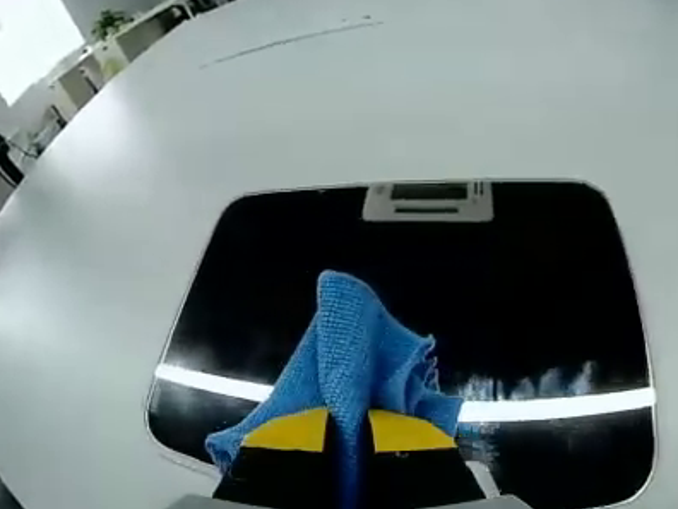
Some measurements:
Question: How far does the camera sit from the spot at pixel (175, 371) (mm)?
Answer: 167 mm

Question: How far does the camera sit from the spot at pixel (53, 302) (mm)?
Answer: 241 mm

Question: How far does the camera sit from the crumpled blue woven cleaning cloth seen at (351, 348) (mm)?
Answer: 118 mm

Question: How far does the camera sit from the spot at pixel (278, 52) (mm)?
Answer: 423 mm

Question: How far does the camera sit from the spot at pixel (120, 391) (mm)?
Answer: 172 mm

